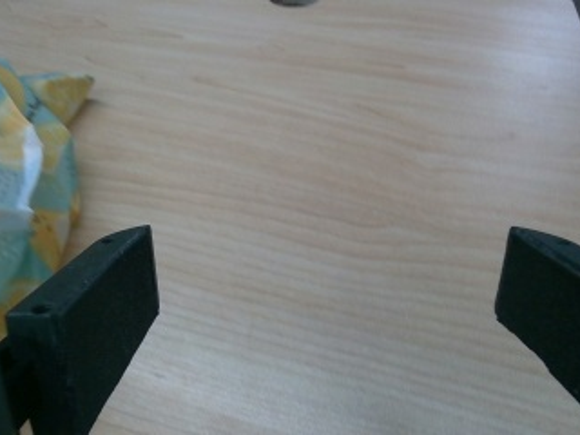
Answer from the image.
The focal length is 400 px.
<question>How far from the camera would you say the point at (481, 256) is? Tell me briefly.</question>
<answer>The camera is separated from the point at (481, 256) by 181 mm.</answer>
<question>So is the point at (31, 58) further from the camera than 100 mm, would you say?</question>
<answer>yes</answer>
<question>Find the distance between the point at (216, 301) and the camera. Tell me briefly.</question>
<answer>The point at (216, 301) sits 167 mm from the camera.</answer>
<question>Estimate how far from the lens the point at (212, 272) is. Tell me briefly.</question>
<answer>Relative to the camera, the point at (212, 272) sits at a depth of 176 mm.</answer>
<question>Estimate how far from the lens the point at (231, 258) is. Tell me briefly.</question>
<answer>Along the camera's viewing axis, the point at (231, 258) is 181 mm out.</answer>
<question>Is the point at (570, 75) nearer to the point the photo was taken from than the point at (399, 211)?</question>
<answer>no</answer>
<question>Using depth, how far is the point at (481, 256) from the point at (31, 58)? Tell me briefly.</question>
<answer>The distance from the point at (481, 256) to the point at (31, 58) is 334 mm.</answer>
